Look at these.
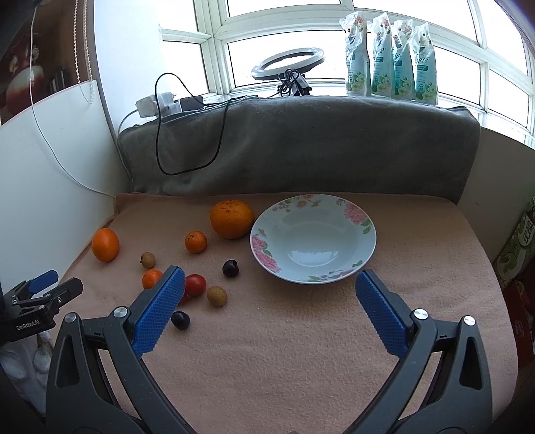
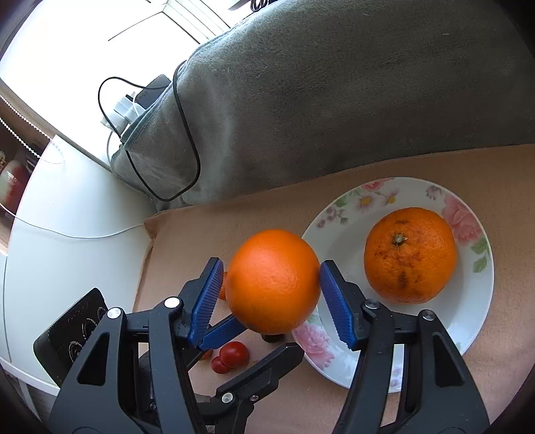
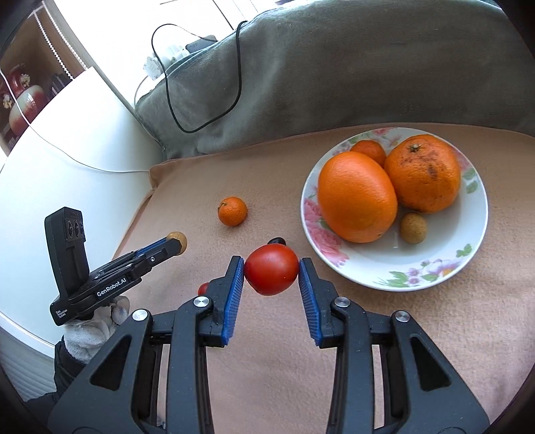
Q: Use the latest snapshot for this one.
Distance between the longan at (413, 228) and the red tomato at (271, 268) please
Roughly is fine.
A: It comes to 11 centimetres.
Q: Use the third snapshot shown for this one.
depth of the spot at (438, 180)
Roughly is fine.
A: Its depth is about 11 centimetres.
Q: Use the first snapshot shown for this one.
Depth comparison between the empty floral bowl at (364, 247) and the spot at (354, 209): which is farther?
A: Probably the spot at (354, 209).
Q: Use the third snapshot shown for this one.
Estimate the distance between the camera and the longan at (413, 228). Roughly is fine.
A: Approximately 13 centimetres.
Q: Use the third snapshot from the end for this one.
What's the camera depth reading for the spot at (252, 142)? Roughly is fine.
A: It's roughly 34 centimetres from the lens.
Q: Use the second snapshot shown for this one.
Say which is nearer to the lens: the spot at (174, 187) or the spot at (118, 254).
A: The spot at (174, 187) is closest.
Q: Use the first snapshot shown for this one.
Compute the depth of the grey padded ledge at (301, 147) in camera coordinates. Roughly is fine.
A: Around 33 centimetres.
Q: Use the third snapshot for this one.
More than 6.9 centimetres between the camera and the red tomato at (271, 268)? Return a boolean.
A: True
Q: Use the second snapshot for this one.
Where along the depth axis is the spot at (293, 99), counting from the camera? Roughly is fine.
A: Around 14 centimetres.
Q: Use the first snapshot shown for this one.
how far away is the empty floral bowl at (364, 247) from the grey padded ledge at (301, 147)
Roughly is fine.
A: Approximately 19 centimetres.
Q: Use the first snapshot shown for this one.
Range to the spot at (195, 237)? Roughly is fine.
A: Roughly 32 centimetres from the viewpoint.
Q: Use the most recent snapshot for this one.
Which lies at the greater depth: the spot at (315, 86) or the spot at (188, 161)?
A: The spot at (188, 161), I'd say.
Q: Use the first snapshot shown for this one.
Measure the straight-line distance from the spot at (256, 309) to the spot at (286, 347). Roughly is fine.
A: Approximately 6 centimetres.
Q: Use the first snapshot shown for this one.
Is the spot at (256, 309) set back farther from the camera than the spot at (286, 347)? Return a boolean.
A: True
